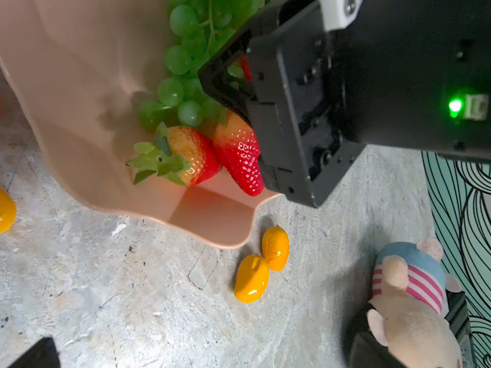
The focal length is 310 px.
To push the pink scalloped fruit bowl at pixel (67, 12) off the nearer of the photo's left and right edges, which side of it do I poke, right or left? right
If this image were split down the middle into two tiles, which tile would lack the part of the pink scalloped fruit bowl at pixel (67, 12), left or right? right
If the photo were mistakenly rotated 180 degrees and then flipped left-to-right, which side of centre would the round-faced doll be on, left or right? right
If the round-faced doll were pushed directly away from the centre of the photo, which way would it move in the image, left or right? right
